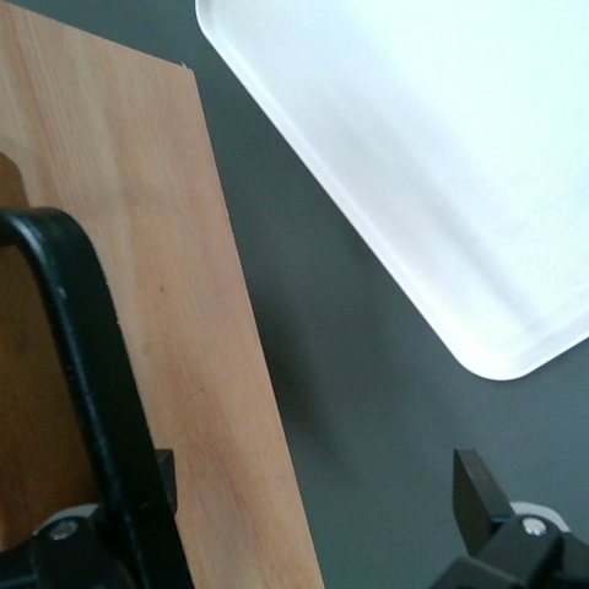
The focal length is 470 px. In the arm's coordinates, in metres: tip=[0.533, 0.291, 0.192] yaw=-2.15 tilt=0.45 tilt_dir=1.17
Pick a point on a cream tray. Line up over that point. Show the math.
Cream tray: at (493, 160)
Spot straight below the gripper: (450, 314)
Error right in the image: about 0.026 m
Error up in the image: about 0.105 m
Image right, in the arm's axes = (cos(yaw), sin(yaw)) = (cos(-2.15), sin(-2.15)) = (-0.547, -0.837)
Image up, in the arm's axes = (-sin(yaw), cos(yaw)) = (0.837, -0.547)
Move = error right * image right + error up * image up = 0.026 * (-0.547, -0.837) + 0.105 * (0.837, -0.547) = (0.074, -0.079) m
New position = tip + move = (0.533, 0.291) + (0.074, -0.079) = (0.607, 0.212) m
Distance to move = sqrt(0.074^2 + (-0.079)^2) = 0.108 m
Lined up to begin with (within 0.02 m)? 0.108 >= 0.02, so no
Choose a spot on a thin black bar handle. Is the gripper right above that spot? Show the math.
Thin black bar handle: at (90, 368)
Spot straight below the gripper: (450, 314)
Error right in the image: about -0.020 m
Error up in the image: about 0.049 m, ignoring height (the point only appears below the landing spot because of the viewpoint)
Image right, in the arm's axes = (cos(yaw), sin(yaw)) = (cos(-2.15), sin(-2.15)) = (-0.547, -0.837)
Image up, in the arm's axes = (-sin(yaw), cos(yaw)) = (0.837, -0.547)
Move = error right * image right + error up * image up = -0.020 * (-0.547, -0.837) + 0.049 * (0.837, -0.547) = (0.052, -0.010) m
New position = tip + move = (0.533, 0.291) + (0.052, -0.010) = (0.585, 0.281) m
Distance to move = sqrt(0.052^2 + (-0.010)^2) = 0.053 m
Lined up (within 0.02 m)? 0.053 >= 0.02, so no
